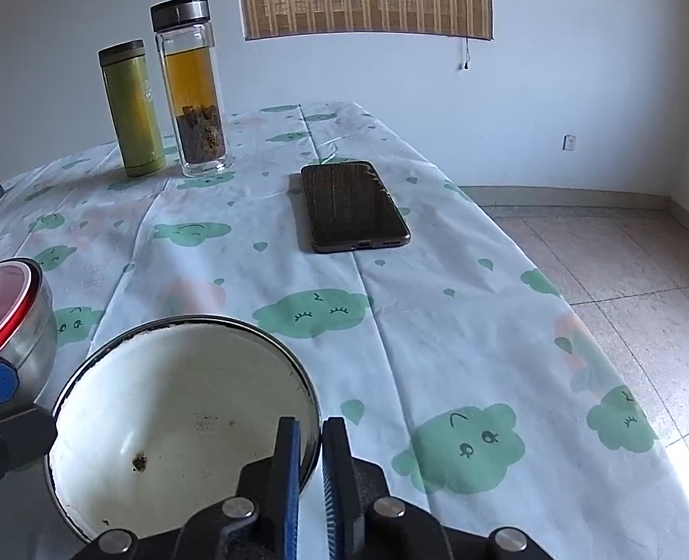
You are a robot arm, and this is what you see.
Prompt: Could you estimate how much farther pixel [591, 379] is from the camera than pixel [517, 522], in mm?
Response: 59

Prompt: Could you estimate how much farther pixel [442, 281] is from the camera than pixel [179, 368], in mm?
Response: 104

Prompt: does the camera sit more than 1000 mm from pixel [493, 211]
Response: Yes.

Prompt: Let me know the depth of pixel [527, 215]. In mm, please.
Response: 2073

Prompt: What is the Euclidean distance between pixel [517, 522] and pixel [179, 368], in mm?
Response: 162

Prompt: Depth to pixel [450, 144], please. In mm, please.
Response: 1924

